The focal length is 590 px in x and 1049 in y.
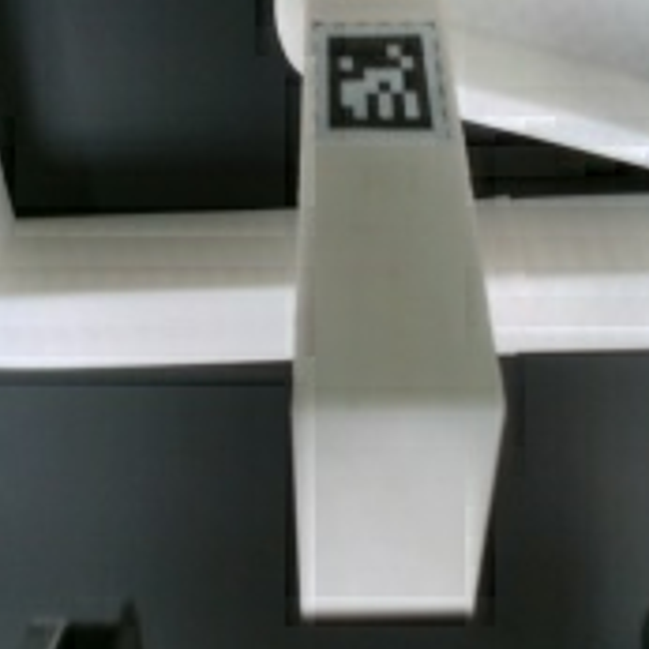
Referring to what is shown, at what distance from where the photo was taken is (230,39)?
8.64 inches

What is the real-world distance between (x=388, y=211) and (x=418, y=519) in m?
0.031

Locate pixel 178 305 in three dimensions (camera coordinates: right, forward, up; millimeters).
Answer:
(-55, 228, 4)

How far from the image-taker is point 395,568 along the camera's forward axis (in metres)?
0.097

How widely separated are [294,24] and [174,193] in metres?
0.081

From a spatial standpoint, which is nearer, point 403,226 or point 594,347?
point 403,226

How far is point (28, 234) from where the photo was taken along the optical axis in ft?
0.805

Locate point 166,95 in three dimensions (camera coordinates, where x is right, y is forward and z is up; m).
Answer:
(-0.059, 0.229, 0.049)

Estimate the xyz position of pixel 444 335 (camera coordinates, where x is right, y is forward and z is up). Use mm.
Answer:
(19, 92, -1)

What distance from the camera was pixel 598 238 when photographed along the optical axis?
22.3 cm

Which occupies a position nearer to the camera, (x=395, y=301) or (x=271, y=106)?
(x=395, y=301)

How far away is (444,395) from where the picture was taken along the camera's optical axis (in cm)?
8.6

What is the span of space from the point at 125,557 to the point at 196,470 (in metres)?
0.058

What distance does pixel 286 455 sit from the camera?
0.295m

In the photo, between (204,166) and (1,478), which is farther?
(1,478)

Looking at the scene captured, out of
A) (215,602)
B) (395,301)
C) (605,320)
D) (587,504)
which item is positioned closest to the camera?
(395,301)

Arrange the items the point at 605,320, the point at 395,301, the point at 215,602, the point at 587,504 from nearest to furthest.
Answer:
the point at 395,301 < the point at 605,320 < the point at 587,504 < the point at 215,602

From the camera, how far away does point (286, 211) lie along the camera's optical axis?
0.243m

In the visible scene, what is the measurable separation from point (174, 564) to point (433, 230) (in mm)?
259

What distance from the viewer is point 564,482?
0.966ft

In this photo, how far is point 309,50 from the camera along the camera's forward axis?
0.427 feet

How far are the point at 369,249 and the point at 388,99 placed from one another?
0.028m
